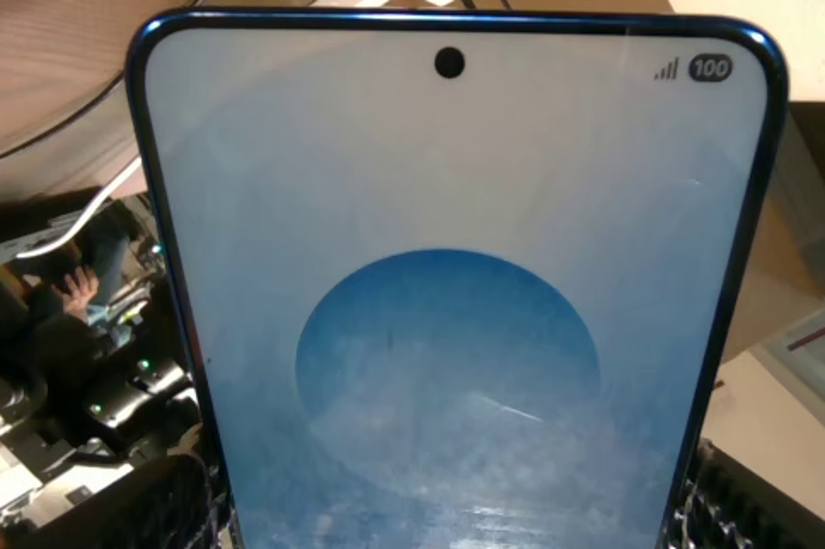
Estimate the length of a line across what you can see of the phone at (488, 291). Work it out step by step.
True span ≈ 8.0 cm
Edge pixels: (175, 290), (737, 293)
Span in pixels = √((737 - 175)² + (293 - 290)²) = 562 px
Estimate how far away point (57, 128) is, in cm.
40.4
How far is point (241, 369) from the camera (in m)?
0.08
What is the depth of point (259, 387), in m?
0.09
